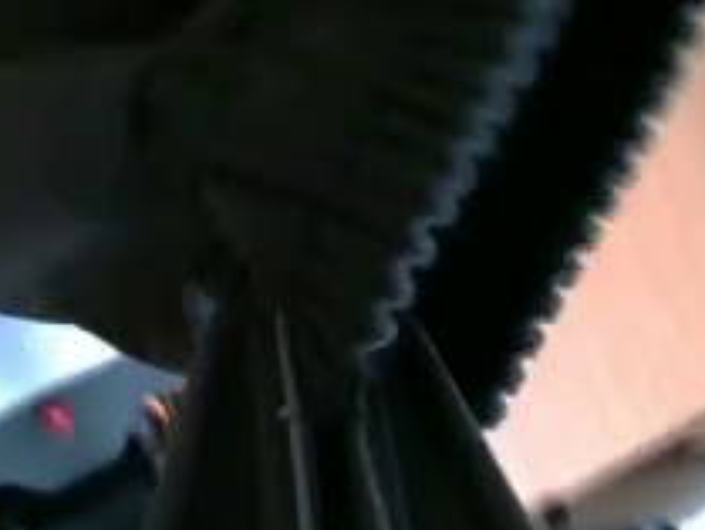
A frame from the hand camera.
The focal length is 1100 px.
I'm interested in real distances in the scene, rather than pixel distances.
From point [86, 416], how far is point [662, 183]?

I'd say 0.91 m.

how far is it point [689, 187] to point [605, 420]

They're about 0.33 m apart.

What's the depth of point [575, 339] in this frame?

It's 1.50 m away.

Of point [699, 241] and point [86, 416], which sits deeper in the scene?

Point [699, 241] is farther.

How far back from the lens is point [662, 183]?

That's 1.55 m.

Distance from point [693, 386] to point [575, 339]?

Around 0.21 m, point to point.

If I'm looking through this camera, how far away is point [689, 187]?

The depth is 1.56 m.

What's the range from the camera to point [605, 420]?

That's 1.52 m.

